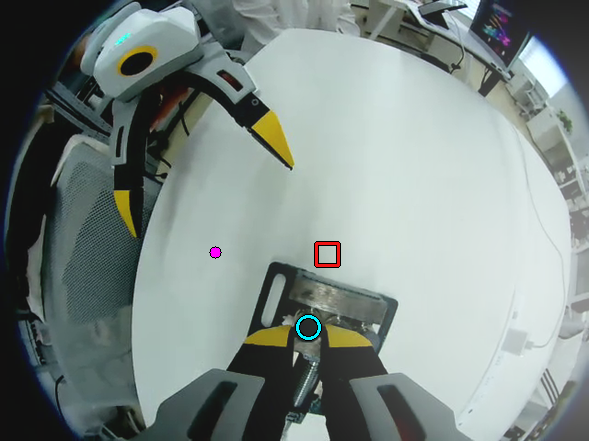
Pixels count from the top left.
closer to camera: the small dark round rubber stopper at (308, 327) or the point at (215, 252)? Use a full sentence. Measured from the camera, the closer of the small dark round rubber stopper at (308, 327) and the point at (215, 252) is the small dark round rubber stopper at (308, 327).
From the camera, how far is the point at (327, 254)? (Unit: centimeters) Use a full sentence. As far as I can tell, the point at (327, 254) is 18.6 cm from the camera.
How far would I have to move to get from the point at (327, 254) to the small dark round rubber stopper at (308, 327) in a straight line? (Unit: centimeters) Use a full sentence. The segment joining the point at (327, 254) and the small dark round rubber stopper at (308, 327) has a length of 8.4 cm.
